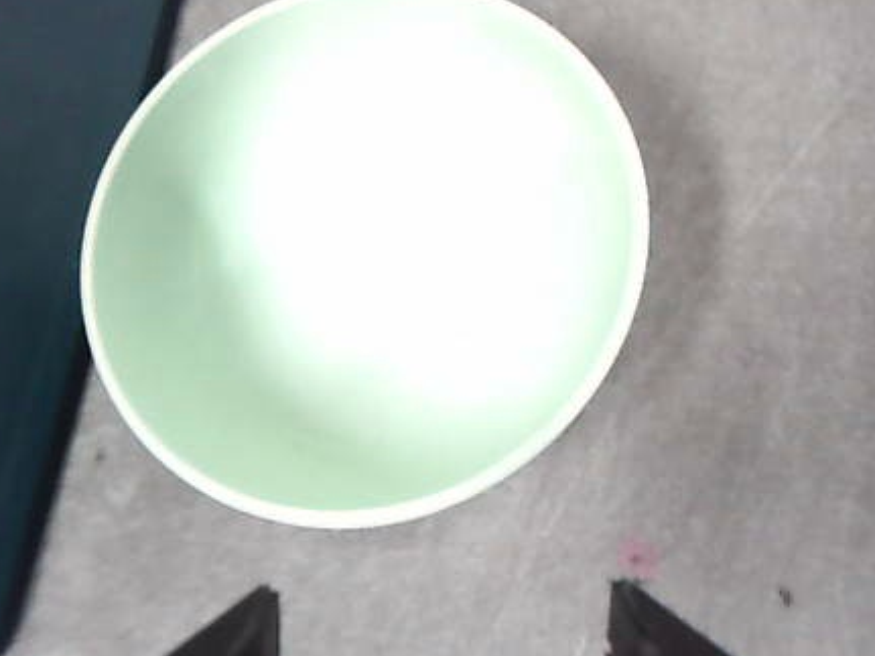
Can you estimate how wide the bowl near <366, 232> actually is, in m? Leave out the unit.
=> 0.135
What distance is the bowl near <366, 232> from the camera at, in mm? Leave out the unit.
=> 277
